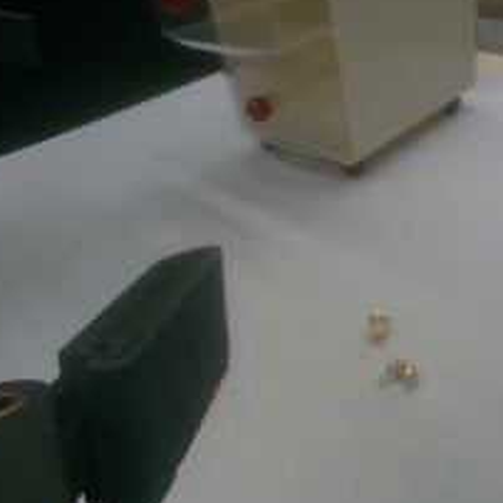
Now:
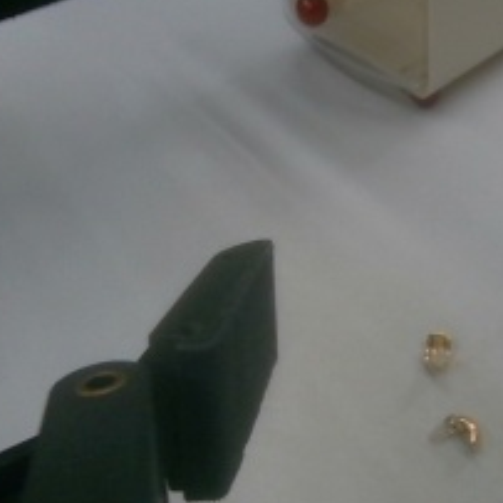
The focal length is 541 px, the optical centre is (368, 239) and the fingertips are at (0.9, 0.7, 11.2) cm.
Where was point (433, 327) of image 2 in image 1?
[371, 310]
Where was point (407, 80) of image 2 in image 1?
[336, 154]
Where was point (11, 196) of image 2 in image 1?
[10, 276]
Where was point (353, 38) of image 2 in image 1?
[292, 132]
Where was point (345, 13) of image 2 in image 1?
[285, 110]
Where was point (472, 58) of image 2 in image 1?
[385, 135]
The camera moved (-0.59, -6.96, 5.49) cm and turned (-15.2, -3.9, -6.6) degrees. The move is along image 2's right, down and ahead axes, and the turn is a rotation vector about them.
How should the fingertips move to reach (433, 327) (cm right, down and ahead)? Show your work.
In image 1: (371, 310)
Lens distortion: small
Corrected for the turn = (371, 310) rotated by (15.2, 3.9, 6.6) degrees = (408, 168)
Disparity in y = 168 - 327 = -159 px
Pixels from centre = 168 - 239 = -71 px
Depth = (focal length * move down - pixels from centre * move ahead) / disparity = (541 * (-6.96) - (-71) * 5.49) / (-159) = (-3765.36 - (-389.79)) / (-159) = -3375.57 / (-159) = 21.2 cm
Right of the camera = (x - centre x) * depth / focal length = (433 - 368) * 21.2 / 541 = 2.5 cm
Down from the camera = (y - centre y) * depth / focal length = (327 - 239) * 21.2 / 541 = 3.4 cm
From the fingertips = (right, down, depth) - fingertips = (2.5, 3.4, 21.2) - (0.9, 0.7, 11.2) = (1.6, 2.7, 10.0) cm
Would the fingertips close on that exact spot? no
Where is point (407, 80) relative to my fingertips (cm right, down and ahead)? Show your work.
In image 1: (336, 154)
Lens distortion: small
Corrected for the turn = (336, 154) rotated by (15.2, 3.9, 6.6) degrees = (391, -4)
Disparity in y = -4 - 80 = -84 px
Pixels from centre = -4 - 239 = -243 px
Depth = (focal length * move down - pixels from centre * move ahead) / disparity = (541 * (-6.96) - (-243) * 5.49) / (-84) = (-3765.36 - (-1334.07)) / (-84) = -2431.29 / (-84) = 28.9 cm
Right of the camera = (x - centre x) * depth / focal length = (407 - 368) * 28.9 / 541 = 2.1 cm
Down from the camera = (y - centre y) * depth / focal length = (80 - 239) * 28.9 / 541 = -8.5 cm
From the fingertips = (right, down, depth) - fingertips = (2.1, -8.5, 28.9) - (0.9, 0.7, 11.2) = (1.2, -9.2, 17.7) cm
Would the fingertips close on that exact spot? no
